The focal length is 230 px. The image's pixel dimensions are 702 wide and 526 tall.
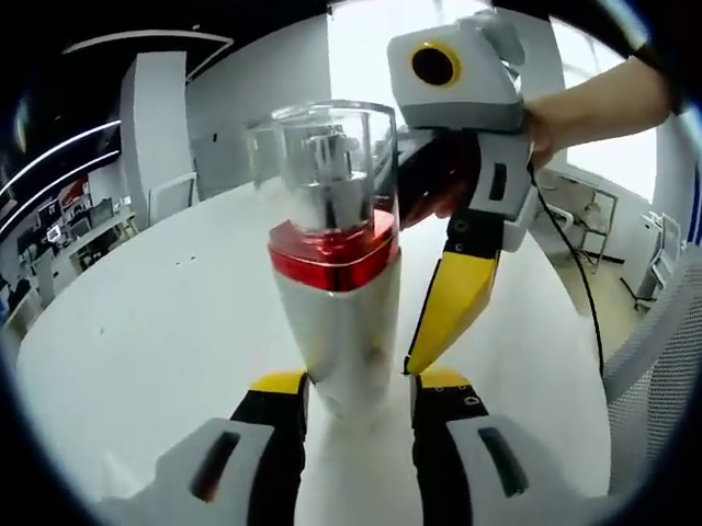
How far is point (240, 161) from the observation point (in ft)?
8.351

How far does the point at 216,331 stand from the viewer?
202 millimetres

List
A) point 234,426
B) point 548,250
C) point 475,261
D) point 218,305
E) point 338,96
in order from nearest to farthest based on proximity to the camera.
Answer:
point 234,426 < point 475,261 < point 218,305 < point 548,250 < point 338,96

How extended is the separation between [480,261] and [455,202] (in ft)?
0.239

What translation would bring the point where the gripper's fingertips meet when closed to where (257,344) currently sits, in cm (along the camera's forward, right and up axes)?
(6.6, -8.9, -2.5)

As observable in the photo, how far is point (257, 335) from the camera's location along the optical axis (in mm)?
200

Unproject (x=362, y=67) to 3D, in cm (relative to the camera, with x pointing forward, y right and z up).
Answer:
(172.2, 6.0, 196.2)

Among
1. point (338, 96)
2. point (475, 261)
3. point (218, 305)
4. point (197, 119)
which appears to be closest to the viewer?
point (475, 261)

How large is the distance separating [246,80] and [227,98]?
14.75 inches

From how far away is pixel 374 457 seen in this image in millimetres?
105

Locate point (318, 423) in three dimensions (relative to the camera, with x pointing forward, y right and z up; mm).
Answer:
(127, -26, -109)

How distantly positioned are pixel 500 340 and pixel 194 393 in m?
0.273

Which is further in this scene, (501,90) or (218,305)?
(218,305)

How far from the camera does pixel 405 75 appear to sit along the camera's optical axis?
0.310ft

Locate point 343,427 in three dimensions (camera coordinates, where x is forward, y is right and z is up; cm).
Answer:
(12.4, -0.8, -10.9)

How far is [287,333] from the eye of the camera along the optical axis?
0.665ft

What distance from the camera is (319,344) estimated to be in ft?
0.244

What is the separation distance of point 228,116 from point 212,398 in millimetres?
3330

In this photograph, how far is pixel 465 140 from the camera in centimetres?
11.4

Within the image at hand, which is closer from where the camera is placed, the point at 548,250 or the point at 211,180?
the point at 548,250

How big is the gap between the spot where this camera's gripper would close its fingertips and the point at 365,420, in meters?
0.055

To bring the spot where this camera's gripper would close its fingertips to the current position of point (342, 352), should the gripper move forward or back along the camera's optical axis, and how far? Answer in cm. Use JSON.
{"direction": "back", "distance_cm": 4.9}

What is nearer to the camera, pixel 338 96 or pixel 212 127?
pixel 338 96

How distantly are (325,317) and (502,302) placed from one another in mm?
227

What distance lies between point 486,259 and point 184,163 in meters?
3.060

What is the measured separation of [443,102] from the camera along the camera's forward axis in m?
0.097

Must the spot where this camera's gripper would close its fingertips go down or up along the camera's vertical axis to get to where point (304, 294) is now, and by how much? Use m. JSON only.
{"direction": "up", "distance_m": 0.041}
